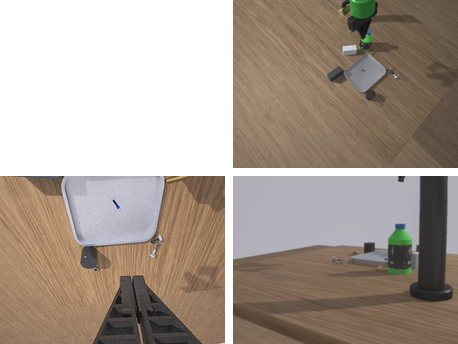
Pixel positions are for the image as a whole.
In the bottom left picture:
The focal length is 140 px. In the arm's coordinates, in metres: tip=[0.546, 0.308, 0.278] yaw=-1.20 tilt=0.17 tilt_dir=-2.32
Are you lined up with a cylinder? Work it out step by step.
Cylinder: at (88, 257)
Spot straight below the gripper: (107, 185)
Error right in the picture ≈ -0.061 m
Error up in the picture ≈ -0.157 m
Picture right, in the arm's axes = (cos(yaw), sin(yaw)) = (cos(-1.20), sin(-1.20)) = (0.362, -0.932)
Picture up, in the arm's axes = (-sin(yaw), cos(yaw)) = (0.932, 0.362)
Move = error right · picture right + error up · picture up = -0.061 · (0.362, -0.932) + (-0.157) · (0.932, 0.362) = (-0.168, 0.000) m
Goal = tip + move = (0.546, 0.308) + (-0.168, 0.000) = (0.378, 0.308) m
Length of the move = √((-0.168)² + 0.000²) = 0.168 m
Lined up (within 0.02 m)? 0.168 ≥ 0.02, so no
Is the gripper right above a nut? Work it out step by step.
Nut: at (96, 269)
Spot straight below the gripper: (107, 185)
Error right in the picture ≈ -0.053 m
Error up in the picture ≈ -0.249 m
Picture right, in the arm's axes = (cos(yaw), sin(yaw)) = (cos(-1.20), sin(-1.20)) = (0.362, -0.932)
Picture up, in the arm's axes = (-sin(yaw), cos(yaw)) = (0.932, 0.362)
Move = error right · picture right + error up · picture up = -0.053 · (0.362, -0.932) + (-0.249) · (0.932, 0.362) = (-0.251, -0.041) m
Goal = tip + move = (0.546, 0.308) + (-0.251, -0.041) = (0.295, 0.267) m
Length of the move = √((-0.251)² + (-0.041)²) = 0.254 m
Lined up (within 0.02 m)? 0.254 ≥ 0.02, so no
